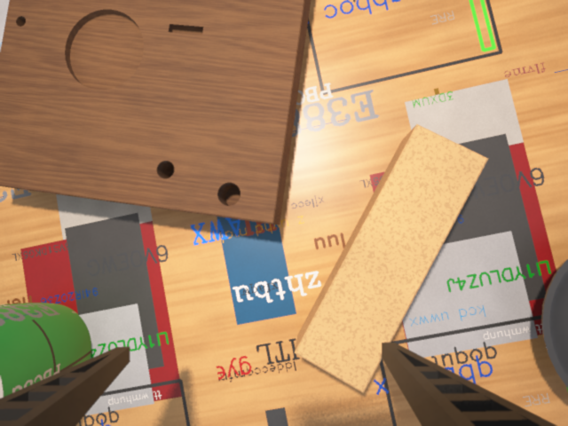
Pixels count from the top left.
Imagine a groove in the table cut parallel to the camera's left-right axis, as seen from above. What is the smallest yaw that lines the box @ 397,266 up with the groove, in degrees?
62°
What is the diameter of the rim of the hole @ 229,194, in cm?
1.2 cm
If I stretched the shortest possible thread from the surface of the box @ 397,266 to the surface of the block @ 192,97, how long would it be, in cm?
3.9 cm
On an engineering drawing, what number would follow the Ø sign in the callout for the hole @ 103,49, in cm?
4.4 cm
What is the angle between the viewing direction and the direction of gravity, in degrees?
6°
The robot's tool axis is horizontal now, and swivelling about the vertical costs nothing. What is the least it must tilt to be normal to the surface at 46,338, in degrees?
4°
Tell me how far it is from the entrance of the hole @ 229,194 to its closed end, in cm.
1.6 cm
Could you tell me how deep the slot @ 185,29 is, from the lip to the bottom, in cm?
0.5 cm
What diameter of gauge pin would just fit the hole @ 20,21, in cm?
0.6 cm
